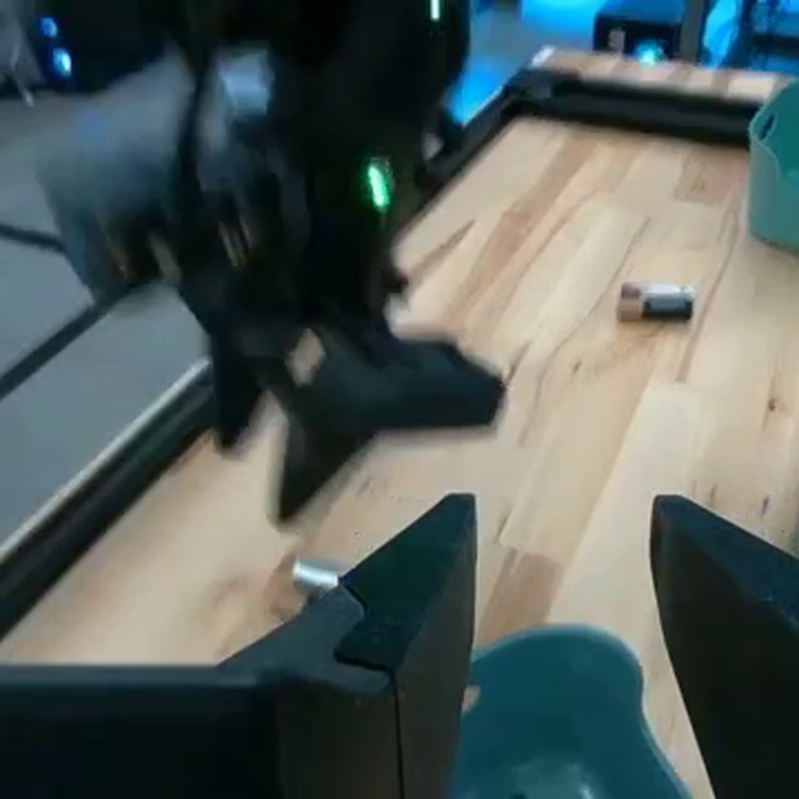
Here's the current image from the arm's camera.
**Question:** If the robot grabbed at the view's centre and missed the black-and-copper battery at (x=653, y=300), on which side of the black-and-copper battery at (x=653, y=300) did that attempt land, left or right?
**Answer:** left

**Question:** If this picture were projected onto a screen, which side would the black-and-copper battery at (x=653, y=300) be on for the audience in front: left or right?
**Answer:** right

